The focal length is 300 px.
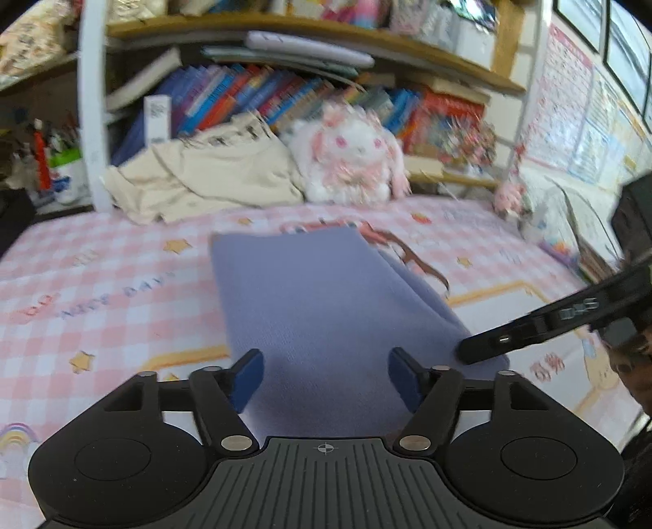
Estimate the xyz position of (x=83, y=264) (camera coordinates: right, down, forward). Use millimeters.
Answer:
(-321, -21, 306)

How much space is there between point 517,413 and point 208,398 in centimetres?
8.5

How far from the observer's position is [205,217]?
0.430m

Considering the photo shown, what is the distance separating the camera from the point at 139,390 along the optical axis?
7.9 centimetres

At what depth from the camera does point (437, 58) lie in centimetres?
47.8

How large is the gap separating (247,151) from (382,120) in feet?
1.030

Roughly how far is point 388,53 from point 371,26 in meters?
0.112

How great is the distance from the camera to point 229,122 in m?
0.483

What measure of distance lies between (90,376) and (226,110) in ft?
1.615

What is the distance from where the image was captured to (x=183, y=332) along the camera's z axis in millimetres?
254

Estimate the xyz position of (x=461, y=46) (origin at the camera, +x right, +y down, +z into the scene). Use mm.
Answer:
(274, -479, 438)

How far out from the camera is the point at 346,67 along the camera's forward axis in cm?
44.6

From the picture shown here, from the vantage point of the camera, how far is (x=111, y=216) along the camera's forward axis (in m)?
0.409

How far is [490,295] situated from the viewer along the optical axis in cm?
36.1

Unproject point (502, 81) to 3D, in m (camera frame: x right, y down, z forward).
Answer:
(0.425, -0.484, 0.527)

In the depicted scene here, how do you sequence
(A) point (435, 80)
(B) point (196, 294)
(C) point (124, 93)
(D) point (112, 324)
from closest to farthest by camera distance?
(D) point (112, 324) → (B) point (196, 294) → (C) point (124, 93) → (A) point (435, 80)

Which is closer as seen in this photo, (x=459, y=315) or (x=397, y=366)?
(x=397, y=366)

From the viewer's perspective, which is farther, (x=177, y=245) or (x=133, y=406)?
(x=177, y=245)

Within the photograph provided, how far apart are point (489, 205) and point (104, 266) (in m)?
0.803

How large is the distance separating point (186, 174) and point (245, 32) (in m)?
0.289

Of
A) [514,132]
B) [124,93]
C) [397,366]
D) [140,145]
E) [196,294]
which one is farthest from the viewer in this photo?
[514,132]

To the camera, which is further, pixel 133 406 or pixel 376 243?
pixel 376 243

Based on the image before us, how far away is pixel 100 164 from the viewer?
1.243 feet
